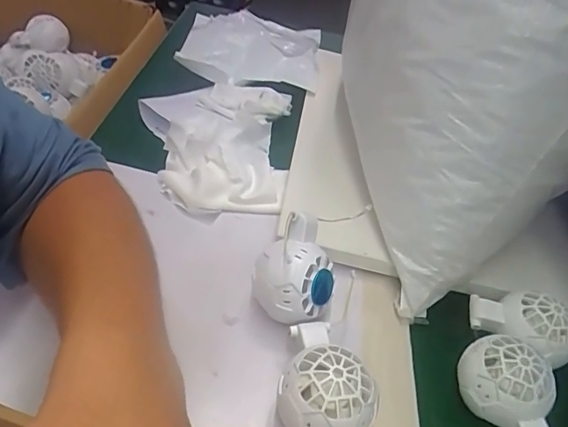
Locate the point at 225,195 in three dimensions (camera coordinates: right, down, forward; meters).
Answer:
(-0.056, -0.017, 0.463)

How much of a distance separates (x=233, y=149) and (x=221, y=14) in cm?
30.7

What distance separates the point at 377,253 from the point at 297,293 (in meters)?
0.106

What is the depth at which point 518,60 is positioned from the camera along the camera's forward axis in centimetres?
34.5

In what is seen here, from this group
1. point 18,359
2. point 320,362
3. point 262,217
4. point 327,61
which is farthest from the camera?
point 327,61

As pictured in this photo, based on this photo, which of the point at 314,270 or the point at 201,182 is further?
the point at 201,182

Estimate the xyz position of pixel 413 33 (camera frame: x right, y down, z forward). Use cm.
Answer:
(9.9, -13.7, 37.7)

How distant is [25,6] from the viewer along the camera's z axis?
762 millimetres

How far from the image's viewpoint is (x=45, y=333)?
35.0 cm

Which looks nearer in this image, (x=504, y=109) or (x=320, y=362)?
(x=320, y=362)

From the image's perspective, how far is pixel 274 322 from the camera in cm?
37.7

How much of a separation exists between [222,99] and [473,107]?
0.317m

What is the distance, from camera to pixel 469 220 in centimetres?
37.8

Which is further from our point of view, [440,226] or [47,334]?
[440,226]

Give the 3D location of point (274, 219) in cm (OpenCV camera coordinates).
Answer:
(-0.9, 0.5, 47.0)

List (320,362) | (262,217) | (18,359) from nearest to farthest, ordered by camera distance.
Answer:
(320,362), (18,359), (262,217)

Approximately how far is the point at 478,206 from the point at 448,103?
0.264 ft

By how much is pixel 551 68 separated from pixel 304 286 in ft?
0.754

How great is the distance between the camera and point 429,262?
0.389m

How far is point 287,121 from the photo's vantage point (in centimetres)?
58.1

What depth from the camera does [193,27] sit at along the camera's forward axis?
775mm

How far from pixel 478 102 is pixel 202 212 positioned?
25.1 centimetres

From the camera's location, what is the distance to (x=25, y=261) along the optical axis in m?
0.315
